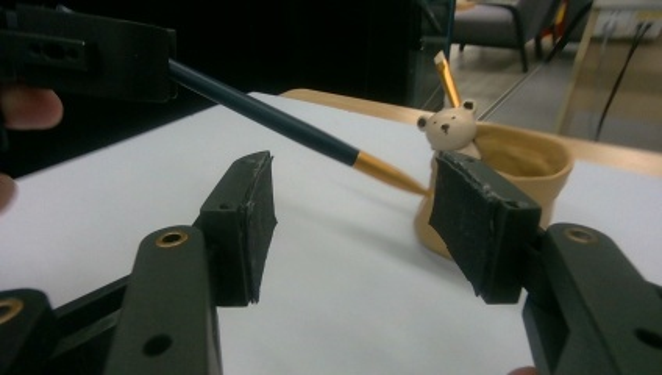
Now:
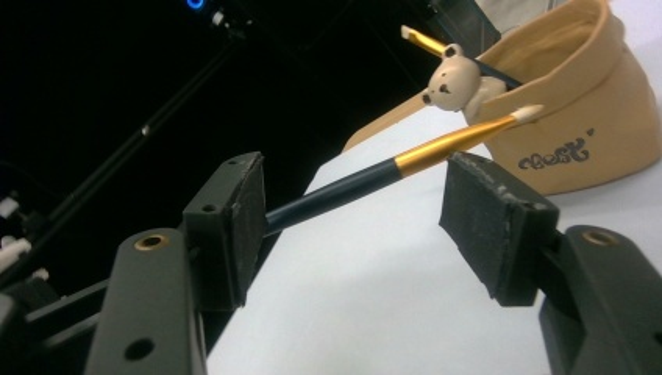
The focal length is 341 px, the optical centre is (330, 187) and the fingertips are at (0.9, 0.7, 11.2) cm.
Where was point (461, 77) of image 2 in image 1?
[463, 130]
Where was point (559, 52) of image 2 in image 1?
[515, 164]
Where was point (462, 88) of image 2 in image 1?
[457, 138]
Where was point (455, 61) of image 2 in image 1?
[466, 115]
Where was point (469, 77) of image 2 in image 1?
[467, 134]
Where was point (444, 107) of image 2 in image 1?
[431, 139]
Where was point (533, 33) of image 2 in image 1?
[513, 138]
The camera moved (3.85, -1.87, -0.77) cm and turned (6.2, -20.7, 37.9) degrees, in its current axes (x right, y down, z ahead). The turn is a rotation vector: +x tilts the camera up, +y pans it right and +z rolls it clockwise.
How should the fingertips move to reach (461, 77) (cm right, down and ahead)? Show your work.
In image 1: (463, 130)
Lens distortion: small
With the camera's turn undone = (463, 130) rotated by (-6.2, 20.7, -37.9) degrees = (549, 32)
Disparity in x = 549 - 461 = 88 px
Pixels from centre = 549 - 330 = 219 px
Depth = (focal length * move right - pixels from centre * move ahead) / disparity = (341 * 3.85 - 219 * (-0.77)) / 88 = (1312.85 - (-168.63)) / 88 = 1481.48 / 88 = 16.8 cm
Right of the camera = (x - centre x) * depth / focal length = (461 - 330) * 16.8 / 341 = 6.5 cm
Down from the camera = (y - centre y) * depth / focal length = (77 - 187) * 16.8 / 341 = -5.4 cm
From the fingertips = (right, down, depth) - fingertips = (6.5, -5.4, 16.8) - (0.9, 0.7, 11.2) = (5.6, -6.1, 5.6) cm
Is that point where the fingertips would close? no
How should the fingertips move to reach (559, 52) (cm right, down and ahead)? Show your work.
In image 1: (515, 164)
Lens distortion: small
With the camera's turn undone = (515, 164) rotated by (-6.2, 20.7, -37.9) degrees = (641, 12)
Disparity in x = 641 - 559 = 82 px
Pixels from centre = 641 - 330 = 311 px
Depth = (focal length * move right - pixels from centre * move ahead) / disparity = (341 * 3.85 - 311 * (-0.77)) / 82 = (1312.85 - (-239.47)) / 82 = 1552.32 / 82 = 18.9 cm
Right of the camera ~ 12.9 cm
Down from the camera ~ -7.6 cm
From the fingertips = (right, down, depth) - fingertips = (12.9, -7.6, 18.9) - (0.9, 0.7, 11.2) = (12.0, -8.3, 7.7) cm
Is that point where the fingertips would close? no
